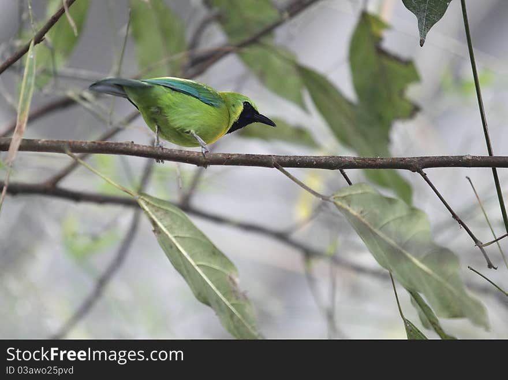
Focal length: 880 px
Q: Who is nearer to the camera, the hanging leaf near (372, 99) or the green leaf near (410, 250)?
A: green leaf
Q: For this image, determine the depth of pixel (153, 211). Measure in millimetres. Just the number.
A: 675
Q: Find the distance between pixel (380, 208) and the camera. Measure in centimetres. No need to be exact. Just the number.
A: 65
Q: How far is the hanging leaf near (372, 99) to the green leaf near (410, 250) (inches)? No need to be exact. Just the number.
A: 14
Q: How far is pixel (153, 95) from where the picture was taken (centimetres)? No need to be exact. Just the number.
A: 68
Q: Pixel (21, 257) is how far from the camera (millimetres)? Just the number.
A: 1437
